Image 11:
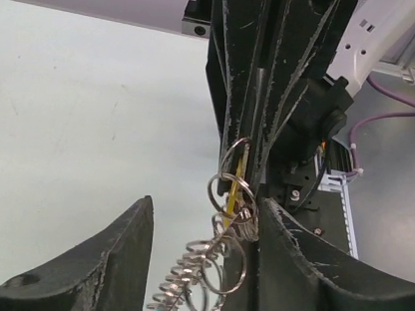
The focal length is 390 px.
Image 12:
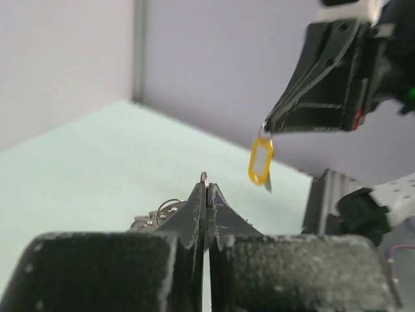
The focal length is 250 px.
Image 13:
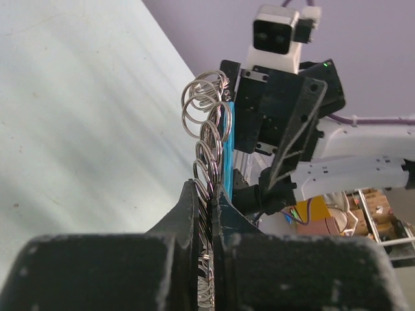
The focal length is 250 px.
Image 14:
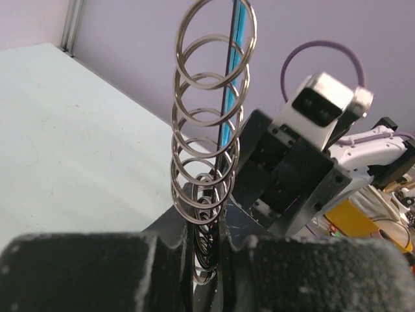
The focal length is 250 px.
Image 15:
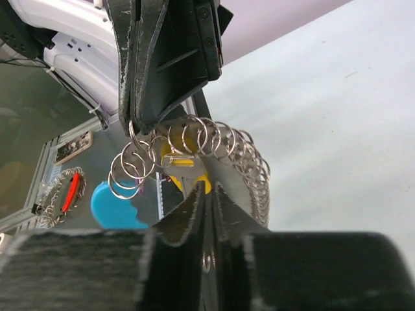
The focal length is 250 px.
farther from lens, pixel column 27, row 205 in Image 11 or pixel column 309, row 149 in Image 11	Pixel column 309, row 149 in Image 11.
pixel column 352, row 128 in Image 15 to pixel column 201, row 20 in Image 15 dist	40 cm.
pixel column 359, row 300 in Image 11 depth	5 cm.
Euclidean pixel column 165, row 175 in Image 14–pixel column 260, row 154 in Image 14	42 cm.
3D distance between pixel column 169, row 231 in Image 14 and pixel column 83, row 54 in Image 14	94 cm.
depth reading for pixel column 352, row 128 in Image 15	46 cm.
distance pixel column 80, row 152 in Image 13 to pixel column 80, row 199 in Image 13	6 cm.
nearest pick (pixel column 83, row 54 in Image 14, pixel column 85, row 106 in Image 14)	Pixel column 85, row 106 in Image 14.
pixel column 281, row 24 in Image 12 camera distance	66 cm.
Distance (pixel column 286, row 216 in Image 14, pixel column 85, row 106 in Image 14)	61 cm.
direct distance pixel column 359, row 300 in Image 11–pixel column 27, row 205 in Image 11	45 cm.
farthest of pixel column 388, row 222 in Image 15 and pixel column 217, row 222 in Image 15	Pixel column 388, row 222 in Image 15.
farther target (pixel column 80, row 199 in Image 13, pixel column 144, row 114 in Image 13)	Pixel column 144, row 114 in Image 13.
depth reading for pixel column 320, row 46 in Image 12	24 cm.
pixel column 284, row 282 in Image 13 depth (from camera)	3 cm.
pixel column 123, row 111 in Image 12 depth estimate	86 cm.
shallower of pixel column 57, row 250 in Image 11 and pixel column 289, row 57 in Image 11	Pixel column 289, row 57 in Image 11.
